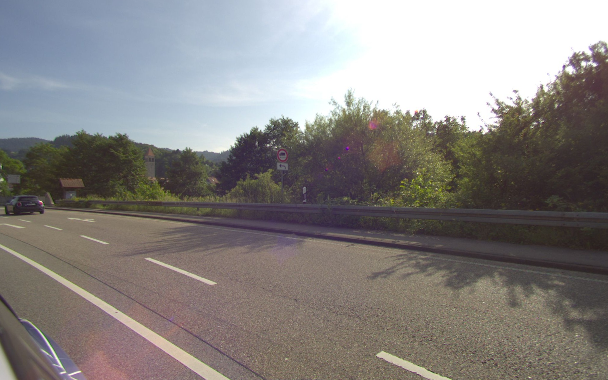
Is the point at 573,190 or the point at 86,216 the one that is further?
the point at 86,216

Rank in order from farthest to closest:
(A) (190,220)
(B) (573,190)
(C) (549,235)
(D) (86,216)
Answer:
(D) (86,216) > (A) (190,220) > (B) (573,190) > (C) (549,235)

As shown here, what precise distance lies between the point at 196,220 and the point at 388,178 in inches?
361

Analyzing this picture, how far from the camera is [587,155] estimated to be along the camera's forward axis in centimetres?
786

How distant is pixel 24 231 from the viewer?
1304cm

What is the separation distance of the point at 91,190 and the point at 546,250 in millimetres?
52438

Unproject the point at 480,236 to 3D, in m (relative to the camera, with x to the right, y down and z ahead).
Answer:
(4.42, 1.12, 7.70)

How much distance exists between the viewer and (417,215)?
890 cm

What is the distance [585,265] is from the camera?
5.24 meters

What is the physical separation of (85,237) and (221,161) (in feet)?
96.7

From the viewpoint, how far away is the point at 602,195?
7.57 metres

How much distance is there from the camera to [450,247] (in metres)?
6.98

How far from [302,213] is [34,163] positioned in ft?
199

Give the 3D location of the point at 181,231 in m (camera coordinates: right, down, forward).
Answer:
(-4.39, 1.55, 11.74)

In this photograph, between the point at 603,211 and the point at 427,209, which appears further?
the point at 427,209

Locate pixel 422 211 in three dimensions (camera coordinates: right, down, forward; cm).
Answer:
(341, 59, 871)

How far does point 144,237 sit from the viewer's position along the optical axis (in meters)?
10.4

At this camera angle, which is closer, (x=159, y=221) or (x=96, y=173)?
(x=159, y=221)

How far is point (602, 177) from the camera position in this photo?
7.90 metres

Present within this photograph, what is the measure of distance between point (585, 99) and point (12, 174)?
72876mm

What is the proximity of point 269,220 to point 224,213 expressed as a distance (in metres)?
3.73

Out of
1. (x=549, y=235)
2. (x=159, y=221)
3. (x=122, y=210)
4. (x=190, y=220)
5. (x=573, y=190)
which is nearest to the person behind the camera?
(x=549, y=235)

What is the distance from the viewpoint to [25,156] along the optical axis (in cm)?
5415
